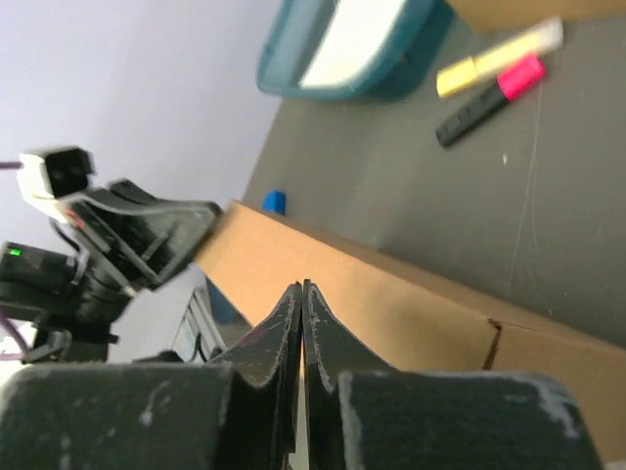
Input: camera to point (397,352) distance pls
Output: 145 millimeters
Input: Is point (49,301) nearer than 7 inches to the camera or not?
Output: no
